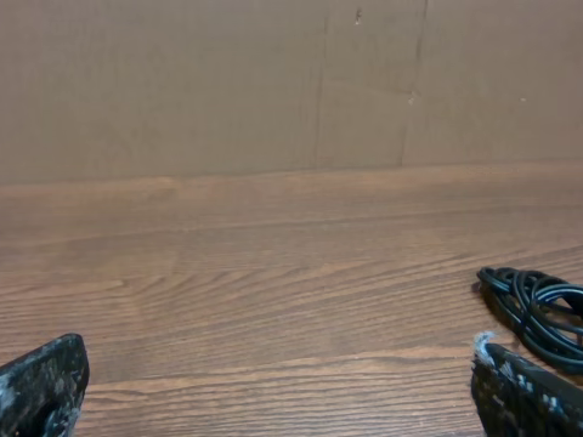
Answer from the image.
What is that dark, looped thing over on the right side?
It is a bundle of thin black cable or cord.
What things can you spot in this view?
Wood-grain surface, coiled cable, plain backdrop, two gripper tips
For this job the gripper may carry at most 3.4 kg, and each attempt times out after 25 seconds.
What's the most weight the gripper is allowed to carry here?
The gripper may carry at most 3.4 kg.
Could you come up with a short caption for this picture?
Coiled cable on a wooden tabletop
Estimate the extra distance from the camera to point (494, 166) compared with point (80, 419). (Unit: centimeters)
41.1 cm
